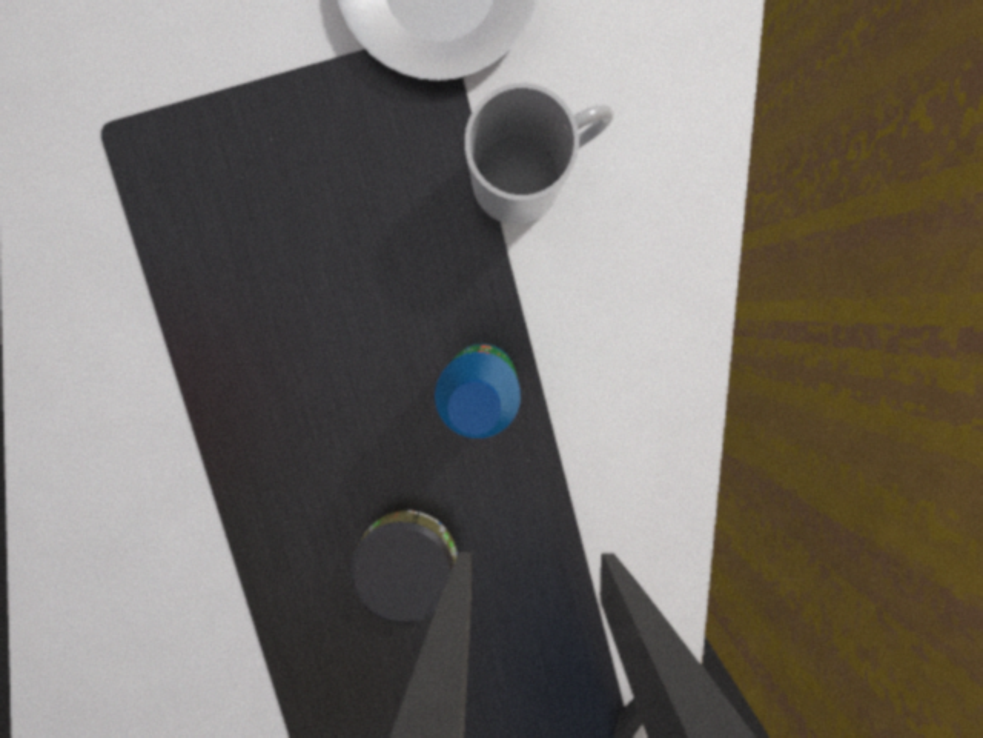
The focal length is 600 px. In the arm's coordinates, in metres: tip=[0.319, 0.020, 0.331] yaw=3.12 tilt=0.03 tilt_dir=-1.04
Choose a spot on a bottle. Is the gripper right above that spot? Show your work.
Bottle: at (478, 395)
Going straight down, the gripper lands at: (510, 397)
Offset right in the picture ~ -0.018 m
Offset up in the picture ~ 0.006 m
Picture right, in the arm's axes = (cos(yaw), sin(yaw)) = (cos(3.12), sin(3.12)) = (-1.000, 0.022)
Picture up, in the arm's axes = (-sin(yaw), cos(yaw)) = (-0.022, -1.000)
Move = offset right * picture right + offset up * picture up = -0.018 * (-1.000, 0.022) + 0.006 * (-0.022, -1.000) = (0.018, -0.006) m
Goal = tip + move = (0.319, 0.020) + (0.018, -0.006) = (0.337, 0.014) m
Distance to move = sqrt(0.018**2 + (-0.006)**2) = 0.019 m
Lined up (within 0.02 m)? 0.019 < 0.02, so yes
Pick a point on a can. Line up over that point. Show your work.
Can: at (403, 566)
Going straight down, the gripper lands at: (510, 397)
Offset right in the picture ~ -0.083 m
Offset up in the picture ~ -0.150 m
Picture right, in the arm's axes = (cos(yaw), sin(yaw)) = (cos(3.12), sin(3.12)) = (-1.000, 0.022)
Picture up, in the arm's axes = (-sin(yaw), cos(yaw)) = (-0.022, -1.000)
Move = offset right * picture right + offset up * picture up = -0.083 * (-1.000, 0.022) + (-0.150) * (-0.022, -1.000) = (0.086, 0.148) m
Goal = tip + move = (0.319, 0.020) + (0.086, 0.148) = (0.405, 0.168) m
Distance to move = sqrt(0.086**2 + 0.148**2) = 0.171 m
Lined up already (within 0.02 m)? 0.171 >= 0.02, so no
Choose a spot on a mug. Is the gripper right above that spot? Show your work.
Mug: at (526, 148)
Going straight down, the gripper lands at: (510, 397)
Offset right in the picture ~ 0.014 m
Offset up in the picture ~ 0.181 m
Picture right, in the arm's axes = (cos(yaw), sin(yaw)) = (cos(3.12), sin(3.12)) = (-1.000, 0.022)
Picture up, in the arm's axes = (-sin(yaw), cos(yaw)) = (-0.022, -1.000)
Move = offset right * picture right + offset up * picture up = 0.014 * (-1.000, 0.022) + 0.181 * (-0.022, -1.000) = (-0.018, -0.181) m
Goal = tip + move = (0.319, 0.020) + (-0.018, -0.181) = (0.301, -0.161) m
Distance to move = sqrt((-0.018)**2 + (-0.181)**2) = 0.182 m
Lined up (within 0.02 m)? 0.182 >= 0.02, so no
